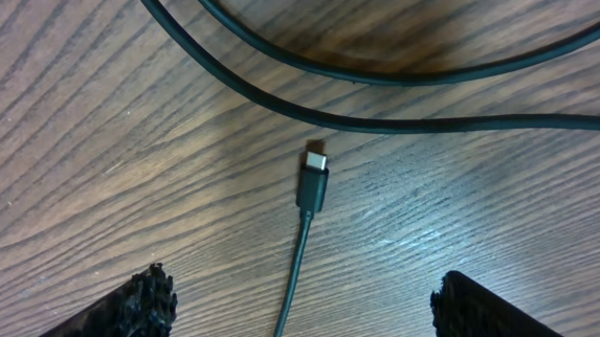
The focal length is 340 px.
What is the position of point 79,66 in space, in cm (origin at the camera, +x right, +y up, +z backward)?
(-8.9, 4.1, -13.8)

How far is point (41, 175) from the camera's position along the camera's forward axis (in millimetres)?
168

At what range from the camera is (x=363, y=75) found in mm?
122

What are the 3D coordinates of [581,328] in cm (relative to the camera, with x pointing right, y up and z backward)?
(14.6, -8.3, -17.1)

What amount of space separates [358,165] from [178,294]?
13.0 cm

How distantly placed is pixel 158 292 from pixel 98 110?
0.098 m

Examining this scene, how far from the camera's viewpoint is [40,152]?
0.529 feet

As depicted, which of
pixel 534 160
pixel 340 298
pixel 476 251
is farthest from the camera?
pixel 340 298

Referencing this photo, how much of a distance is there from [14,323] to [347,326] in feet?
0.712

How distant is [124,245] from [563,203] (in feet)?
0.693

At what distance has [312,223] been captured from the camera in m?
0.160

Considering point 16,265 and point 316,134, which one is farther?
point 16,265

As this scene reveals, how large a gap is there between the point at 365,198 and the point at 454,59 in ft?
0.218

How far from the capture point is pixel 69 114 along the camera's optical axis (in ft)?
0.490

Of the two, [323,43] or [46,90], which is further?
[46,90]

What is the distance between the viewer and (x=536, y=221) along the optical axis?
0.145m

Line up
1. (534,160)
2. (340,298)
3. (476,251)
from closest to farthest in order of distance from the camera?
(534,160)
(476,251)
(340,298)

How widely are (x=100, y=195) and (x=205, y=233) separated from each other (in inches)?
2.14

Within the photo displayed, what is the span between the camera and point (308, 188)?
0.145 meters

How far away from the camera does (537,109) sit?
0.403ft

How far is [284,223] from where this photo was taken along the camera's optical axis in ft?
0.533

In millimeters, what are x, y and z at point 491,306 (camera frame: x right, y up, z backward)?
(41, -29, -71)
